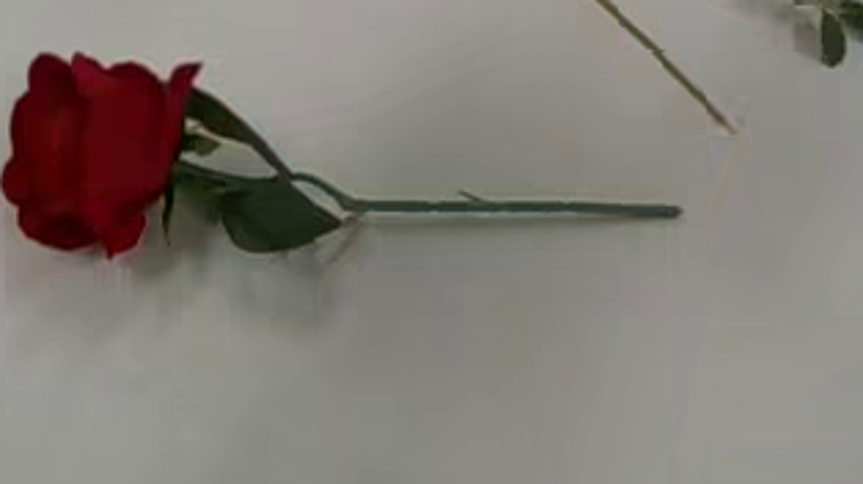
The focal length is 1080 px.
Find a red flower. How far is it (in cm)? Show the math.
Pixel: (81, 155)
Opposite edges: (81, 246), (108, 67)
Size in the image = sqrt((108 - 81)^2 + (246 - 67)^2) = 181 px
Physical size ≈ 7.4 cm
Depth = focal length * physical size / size in the image = 1080 * 7.4 / 181 = 44.2 cm
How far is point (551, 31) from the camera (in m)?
0.628
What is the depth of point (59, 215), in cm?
42.6
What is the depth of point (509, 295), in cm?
48.9
